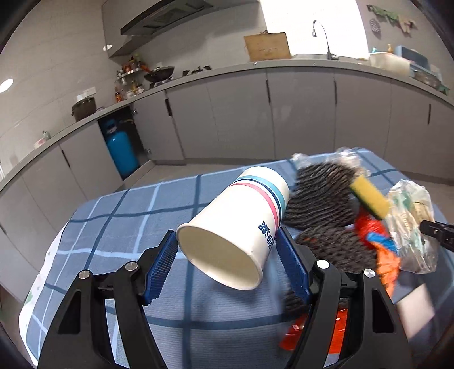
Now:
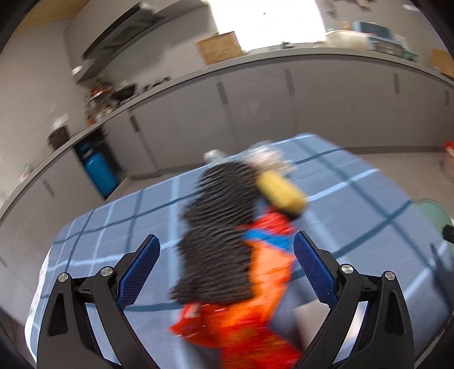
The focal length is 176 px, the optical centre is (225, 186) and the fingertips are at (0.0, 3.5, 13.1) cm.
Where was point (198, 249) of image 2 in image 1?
[332, 250]
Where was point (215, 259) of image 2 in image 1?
[355, 260]
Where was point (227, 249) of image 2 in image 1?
[360, 250]
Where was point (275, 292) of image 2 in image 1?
[391, 288]
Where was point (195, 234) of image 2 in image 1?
[321, 234]
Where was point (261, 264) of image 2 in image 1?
[382, 264]
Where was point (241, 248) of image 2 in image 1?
[370, 249]
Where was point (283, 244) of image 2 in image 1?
[393, 248]
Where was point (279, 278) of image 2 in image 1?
[393, 276]
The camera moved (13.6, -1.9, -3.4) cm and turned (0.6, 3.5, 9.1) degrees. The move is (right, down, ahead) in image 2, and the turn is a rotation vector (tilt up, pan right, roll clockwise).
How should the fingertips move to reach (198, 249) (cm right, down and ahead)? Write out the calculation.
Same point in image 1: (332, 250)
Lens distortion: too large to triangulate
Estimated depth: about 18.9 cm
Right of the camera: about -3.0 cm
Down from the camera: about 7.2 cm
Offset = (right, down, depth) - fingertips = (-3.0, 7.2, 18.9) - (0.0, 3.5, 13.1) = (-3.0, 3.7, 5.8) cm
Is that point where the fingertips would close? no
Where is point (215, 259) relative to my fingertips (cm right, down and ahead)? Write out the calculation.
Same point in image 1: (355, 260)
Lens distortion: too large to triangulate
Estimated depth: about 17.1 cm
Right of the camera: about -1.0 cm
Down from the camera: about 7.6 cm
Offset = (right, down, depth) - fingertips = (-1.0, 7.6, 17.1) - (0.0, 3.5, 13.1) = (-1.0, 4.1, 4.0) cm
Is that point where the fingertips would close? no
